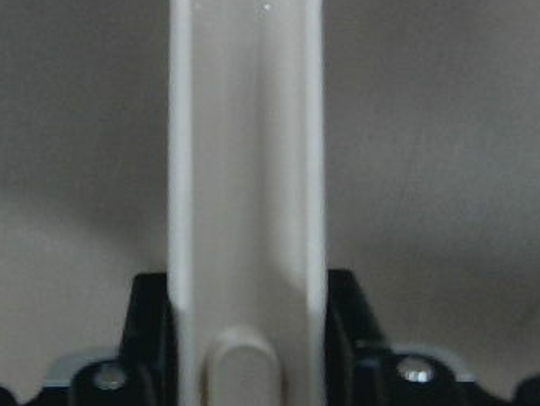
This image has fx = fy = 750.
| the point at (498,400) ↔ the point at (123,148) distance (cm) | 14 |
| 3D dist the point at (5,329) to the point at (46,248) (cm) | 3 |
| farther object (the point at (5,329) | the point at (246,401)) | point at (5,329) |
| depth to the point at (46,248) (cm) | 23 |
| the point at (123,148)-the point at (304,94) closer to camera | point at (304,94) |
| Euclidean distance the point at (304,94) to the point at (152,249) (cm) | 10 |
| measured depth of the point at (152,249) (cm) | 23 |
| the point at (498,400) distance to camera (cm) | 12 |
